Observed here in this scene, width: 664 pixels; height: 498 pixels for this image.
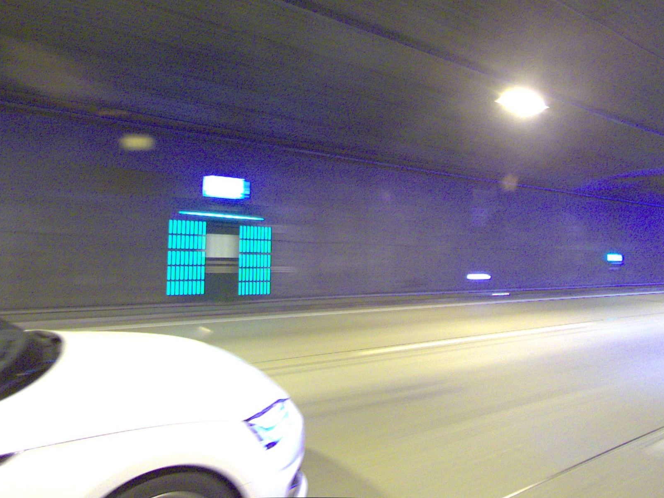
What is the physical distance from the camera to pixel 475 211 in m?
15.9

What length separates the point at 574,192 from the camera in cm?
1955

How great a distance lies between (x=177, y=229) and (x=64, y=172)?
262 centimetres

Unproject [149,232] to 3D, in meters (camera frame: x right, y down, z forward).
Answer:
(-4.31, -0.38, 9.43)

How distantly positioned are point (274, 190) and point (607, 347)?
8134mm

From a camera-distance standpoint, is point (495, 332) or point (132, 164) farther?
point (132, 164)

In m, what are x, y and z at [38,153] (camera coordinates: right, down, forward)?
(-6.16, -1.92, 8.28)

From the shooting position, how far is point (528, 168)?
1629cm

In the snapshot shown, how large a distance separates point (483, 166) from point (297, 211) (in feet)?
25.8

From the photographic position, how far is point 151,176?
9.53 metres

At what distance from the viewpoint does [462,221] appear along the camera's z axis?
15.4 metres

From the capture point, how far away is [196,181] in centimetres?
1013

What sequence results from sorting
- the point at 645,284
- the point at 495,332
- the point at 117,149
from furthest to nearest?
the point at 645,284 → the point at 117,149 → the point at 495,332

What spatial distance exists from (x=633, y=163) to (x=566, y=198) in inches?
124

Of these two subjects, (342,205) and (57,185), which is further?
(342,205)

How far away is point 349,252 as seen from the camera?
12648mm

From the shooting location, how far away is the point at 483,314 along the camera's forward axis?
32.6ft

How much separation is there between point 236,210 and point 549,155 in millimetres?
11236

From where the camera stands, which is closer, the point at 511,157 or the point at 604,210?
the point at 511,157

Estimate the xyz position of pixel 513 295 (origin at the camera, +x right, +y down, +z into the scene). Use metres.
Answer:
(6.22, 1.54, 14.39)

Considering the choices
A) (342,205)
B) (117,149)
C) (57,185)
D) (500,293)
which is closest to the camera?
(57,185)

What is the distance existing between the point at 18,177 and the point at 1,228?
1050 mm

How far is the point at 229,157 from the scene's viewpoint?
419 inches
